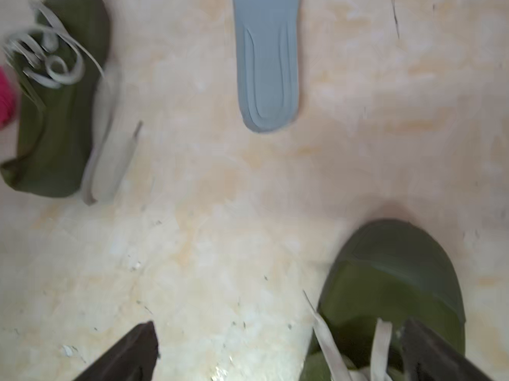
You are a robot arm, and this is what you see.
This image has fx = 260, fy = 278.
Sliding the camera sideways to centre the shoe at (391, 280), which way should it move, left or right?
Right
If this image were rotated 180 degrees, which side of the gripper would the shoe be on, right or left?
Left
